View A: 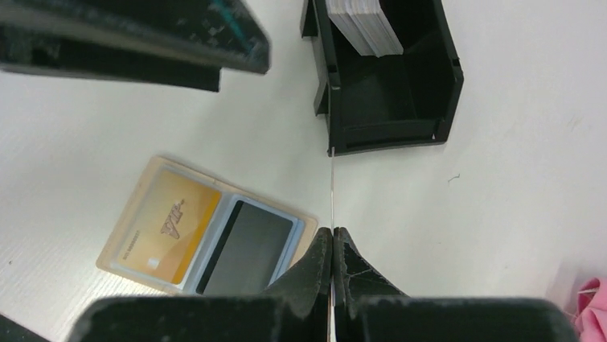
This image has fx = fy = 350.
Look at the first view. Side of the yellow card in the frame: left.
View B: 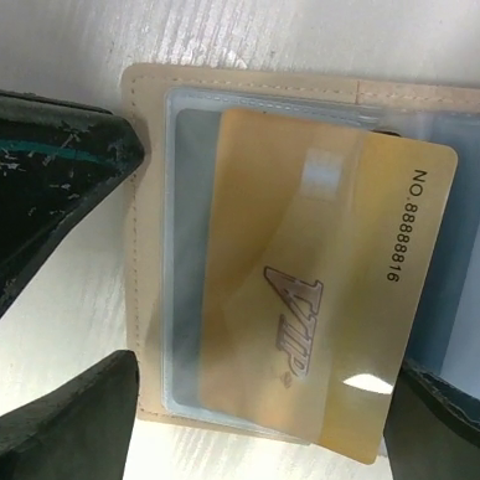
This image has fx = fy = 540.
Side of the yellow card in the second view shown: right.
